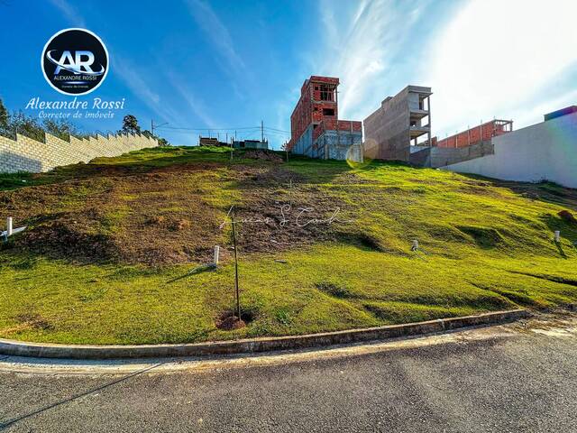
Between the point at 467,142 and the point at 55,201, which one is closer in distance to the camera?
the point at 55,201

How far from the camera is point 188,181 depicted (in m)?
15.6

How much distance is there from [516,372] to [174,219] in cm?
1037

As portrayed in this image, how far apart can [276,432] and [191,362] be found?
1.81 meters

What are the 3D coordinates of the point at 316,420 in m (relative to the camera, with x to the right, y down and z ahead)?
(0.30, 2.14, 2.70)

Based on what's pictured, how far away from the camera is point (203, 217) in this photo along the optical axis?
10.7 m

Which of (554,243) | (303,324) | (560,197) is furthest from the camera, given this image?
(560,197)

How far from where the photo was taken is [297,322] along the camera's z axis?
4.64m

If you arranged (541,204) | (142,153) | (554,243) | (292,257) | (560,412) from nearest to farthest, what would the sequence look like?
(560,412), (292,257), (554,243), (541,204), (142,153)

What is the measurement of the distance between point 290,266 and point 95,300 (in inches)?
182

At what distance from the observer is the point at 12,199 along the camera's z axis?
38.2 ft

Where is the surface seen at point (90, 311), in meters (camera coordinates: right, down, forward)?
(-3.79, 1.82, 4.94)

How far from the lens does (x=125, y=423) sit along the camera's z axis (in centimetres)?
267

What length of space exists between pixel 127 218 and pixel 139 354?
301 inches

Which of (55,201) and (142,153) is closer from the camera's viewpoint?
(55,201)

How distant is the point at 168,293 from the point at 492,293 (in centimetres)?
733

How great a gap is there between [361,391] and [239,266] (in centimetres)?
489

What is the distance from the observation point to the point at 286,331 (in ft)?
14.4

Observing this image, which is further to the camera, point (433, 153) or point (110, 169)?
point (433, 153)

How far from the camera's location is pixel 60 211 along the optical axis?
417 inches

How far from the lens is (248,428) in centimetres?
261

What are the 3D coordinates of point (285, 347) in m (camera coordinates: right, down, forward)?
(-0.05, 2.11, 4.14)

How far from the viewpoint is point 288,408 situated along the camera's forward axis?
113 inches
